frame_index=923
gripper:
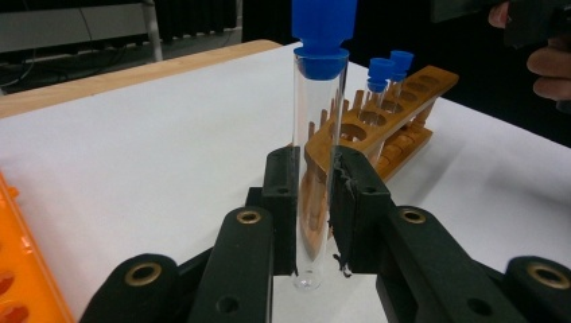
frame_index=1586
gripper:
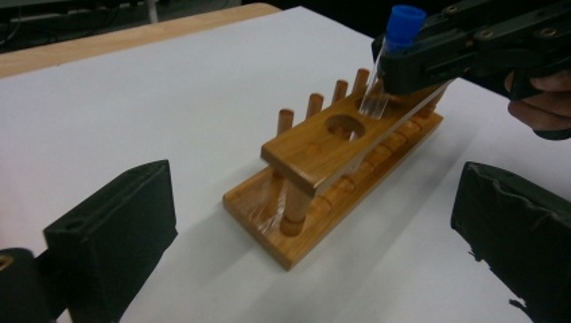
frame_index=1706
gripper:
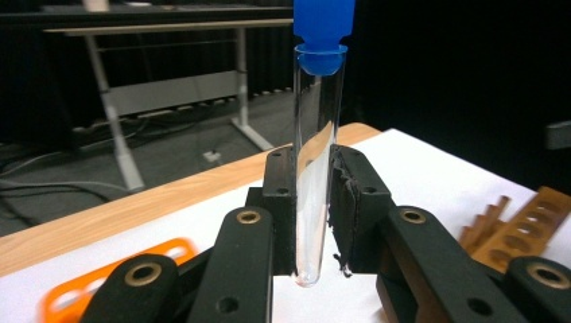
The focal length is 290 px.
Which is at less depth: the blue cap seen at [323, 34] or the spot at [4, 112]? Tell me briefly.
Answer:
That would be the blue cap seen at [323, 34].
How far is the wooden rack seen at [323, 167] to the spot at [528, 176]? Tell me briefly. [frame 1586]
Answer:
My estimate is 26.7 cm.
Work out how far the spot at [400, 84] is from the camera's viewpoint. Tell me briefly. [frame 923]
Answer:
Depth: 22.8 cm.
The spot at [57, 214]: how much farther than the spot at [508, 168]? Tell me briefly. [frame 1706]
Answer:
Approximately 35.1 cm.
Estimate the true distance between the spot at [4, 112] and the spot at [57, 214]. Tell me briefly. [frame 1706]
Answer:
Around 62.3 cm, point to point.
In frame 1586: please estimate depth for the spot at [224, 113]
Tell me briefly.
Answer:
Maybe 29.3 cm.
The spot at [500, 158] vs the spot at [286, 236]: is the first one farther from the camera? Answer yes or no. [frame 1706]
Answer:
yes
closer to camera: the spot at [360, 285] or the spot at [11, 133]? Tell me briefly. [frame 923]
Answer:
The spot at [360, 285] is nearer.
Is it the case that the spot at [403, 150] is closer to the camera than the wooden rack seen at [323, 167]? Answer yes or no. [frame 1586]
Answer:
no
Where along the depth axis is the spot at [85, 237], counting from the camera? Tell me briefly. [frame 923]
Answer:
Around 20.9 cm.
